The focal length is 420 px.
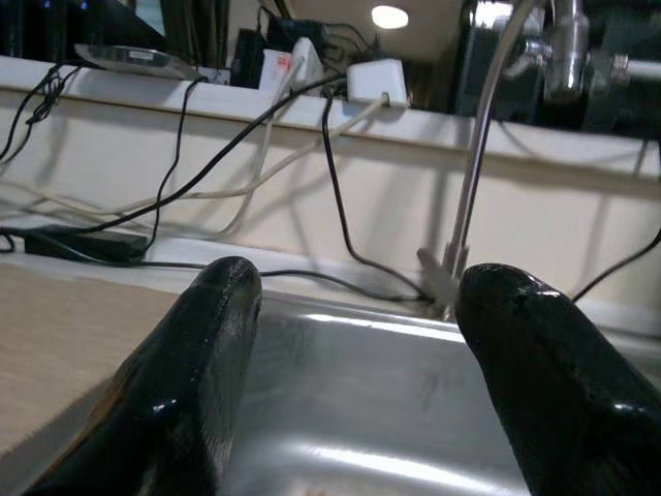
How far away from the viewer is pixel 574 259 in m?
0.535

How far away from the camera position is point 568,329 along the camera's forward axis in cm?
6.8

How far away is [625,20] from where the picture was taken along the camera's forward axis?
51.4 cm

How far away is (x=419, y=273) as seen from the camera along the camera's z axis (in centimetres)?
55.6

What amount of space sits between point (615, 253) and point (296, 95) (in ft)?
1.462

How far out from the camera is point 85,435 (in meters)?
0.055

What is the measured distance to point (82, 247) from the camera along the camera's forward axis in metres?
0.514

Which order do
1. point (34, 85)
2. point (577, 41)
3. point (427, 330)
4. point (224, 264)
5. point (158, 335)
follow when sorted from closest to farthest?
point (158, 335), point (224, 264), point (577, 41), point (427, 330), point (34, 85)

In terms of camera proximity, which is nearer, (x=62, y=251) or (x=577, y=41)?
(x=577, y=41)

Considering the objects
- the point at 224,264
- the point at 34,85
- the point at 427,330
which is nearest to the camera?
the point at 224,264

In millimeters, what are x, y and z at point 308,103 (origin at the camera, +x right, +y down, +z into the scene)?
(-27, -168, 501)

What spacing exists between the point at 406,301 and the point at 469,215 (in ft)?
0.453

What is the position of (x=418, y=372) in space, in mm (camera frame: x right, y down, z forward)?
(98, 144, 466)

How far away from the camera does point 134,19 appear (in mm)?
619

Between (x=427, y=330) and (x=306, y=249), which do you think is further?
(x=306, y=249)

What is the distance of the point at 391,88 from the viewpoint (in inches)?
18.55

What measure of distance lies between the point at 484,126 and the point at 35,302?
47.4 cm

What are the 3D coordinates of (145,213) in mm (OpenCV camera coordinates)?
(-228, -37, 510)

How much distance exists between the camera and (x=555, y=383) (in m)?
0.064

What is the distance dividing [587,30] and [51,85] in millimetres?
575

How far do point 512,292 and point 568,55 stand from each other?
0.859ft

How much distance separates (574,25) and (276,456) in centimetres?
47.4
